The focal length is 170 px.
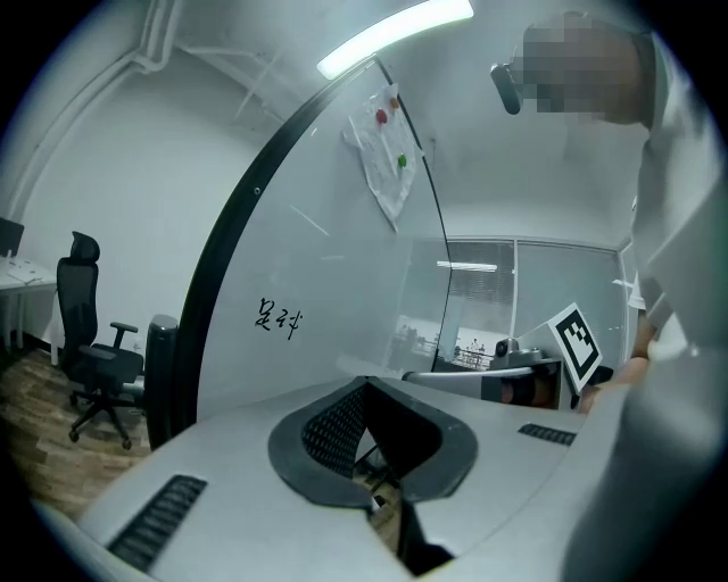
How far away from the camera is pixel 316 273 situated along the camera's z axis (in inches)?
7.10

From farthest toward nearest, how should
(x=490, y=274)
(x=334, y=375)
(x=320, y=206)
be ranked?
1. (x=490, y=274)
2. (x=334, y=375)
3. (x=320, y=206)

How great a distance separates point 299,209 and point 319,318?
4.65 inches

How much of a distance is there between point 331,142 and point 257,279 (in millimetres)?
177

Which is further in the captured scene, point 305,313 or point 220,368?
point 305,313

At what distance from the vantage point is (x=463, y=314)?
161.0 centimetres

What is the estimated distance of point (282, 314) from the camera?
0.499 feet

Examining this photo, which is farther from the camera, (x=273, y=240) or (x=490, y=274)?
(x=490, y=274)

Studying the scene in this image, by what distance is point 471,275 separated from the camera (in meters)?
1.66

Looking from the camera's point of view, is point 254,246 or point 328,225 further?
point 328,225

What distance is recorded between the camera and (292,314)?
162mm

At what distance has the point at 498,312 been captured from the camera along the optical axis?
55.94 inches

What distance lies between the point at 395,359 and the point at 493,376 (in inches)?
12.90

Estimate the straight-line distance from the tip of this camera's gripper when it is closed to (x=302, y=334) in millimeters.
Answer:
97

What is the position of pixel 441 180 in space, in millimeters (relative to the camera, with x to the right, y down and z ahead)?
(1155, -1656, 2131)

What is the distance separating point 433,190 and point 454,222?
1677 mm

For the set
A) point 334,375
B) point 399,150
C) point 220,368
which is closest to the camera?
point 220,368

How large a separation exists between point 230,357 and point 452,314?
1.88 meters

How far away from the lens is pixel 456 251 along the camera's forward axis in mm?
1810

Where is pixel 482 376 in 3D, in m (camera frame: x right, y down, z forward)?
(0.092, 0.065, 0.108)

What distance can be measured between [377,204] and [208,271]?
0.804ft

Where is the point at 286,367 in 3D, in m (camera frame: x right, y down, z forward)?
(-0.079, 0.077, 0.159)

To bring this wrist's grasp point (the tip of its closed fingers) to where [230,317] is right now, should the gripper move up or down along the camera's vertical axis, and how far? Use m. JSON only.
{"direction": "up", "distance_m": 0.034}

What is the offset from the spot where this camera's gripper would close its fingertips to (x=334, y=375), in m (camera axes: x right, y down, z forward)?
(-0.047, 0.063, 0.115)

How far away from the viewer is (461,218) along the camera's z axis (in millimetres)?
1866

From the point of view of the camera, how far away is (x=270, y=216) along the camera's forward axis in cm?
12.8

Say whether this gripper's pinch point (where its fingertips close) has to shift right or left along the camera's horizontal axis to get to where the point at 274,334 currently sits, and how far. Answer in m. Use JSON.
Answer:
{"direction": "left", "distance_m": 0.090}
